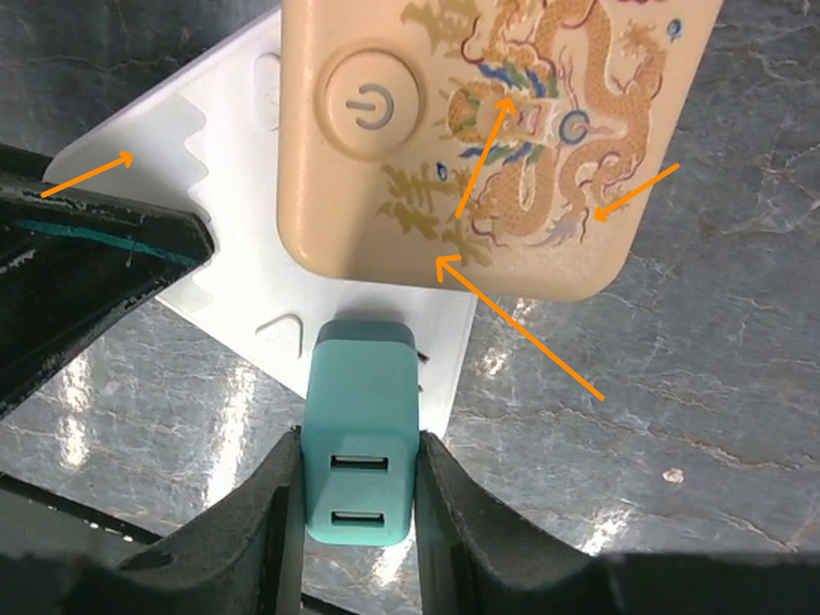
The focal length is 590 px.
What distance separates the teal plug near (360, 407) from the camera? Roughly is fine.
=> 13 cm
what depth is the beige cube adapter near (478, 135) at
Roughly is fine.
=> 10 cm
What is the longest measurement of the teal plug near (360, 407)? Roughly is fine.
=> 6 cm
